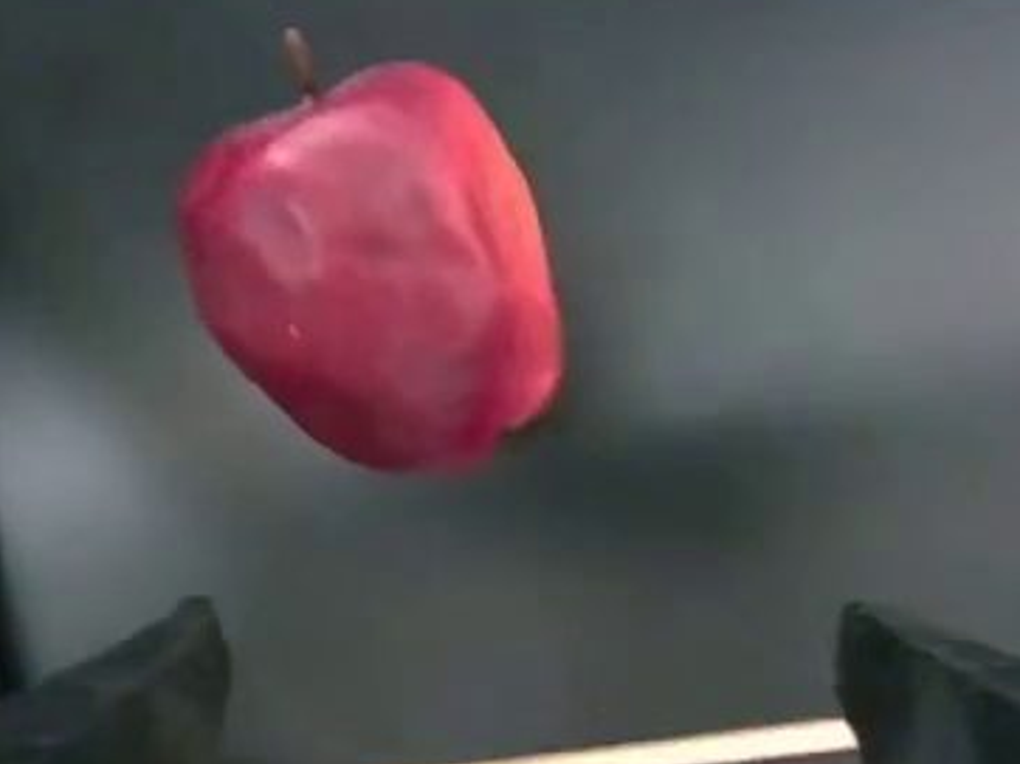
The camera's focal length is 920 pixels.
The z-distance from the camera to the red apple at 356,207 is 16 centimetres.
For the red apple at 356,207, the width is 8 centimetres.
